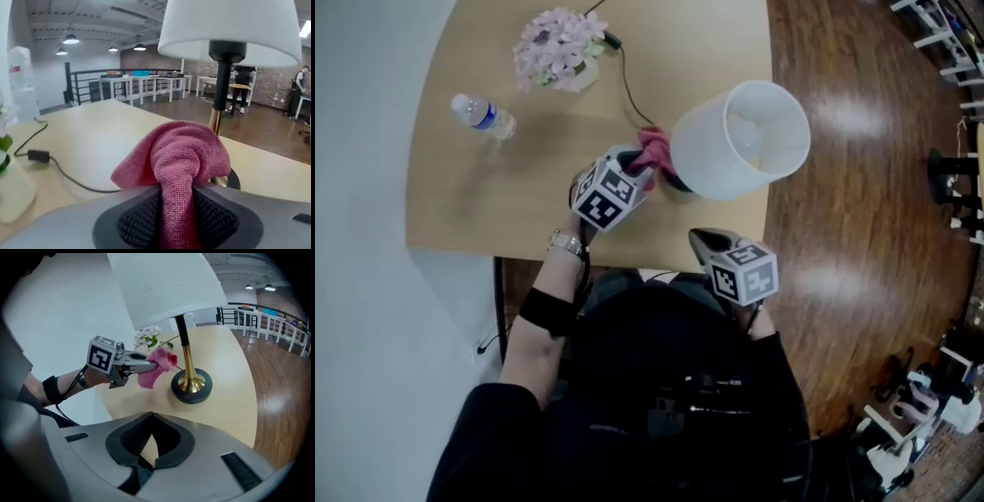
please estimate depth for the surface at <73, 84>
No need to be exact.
About 3516 millimetres.

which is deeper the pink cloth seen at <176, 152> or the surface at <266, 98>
The surface at <266, 98>, it's more distant.

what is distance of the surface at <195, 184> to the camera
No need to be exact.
Looks like 88 millimetres.

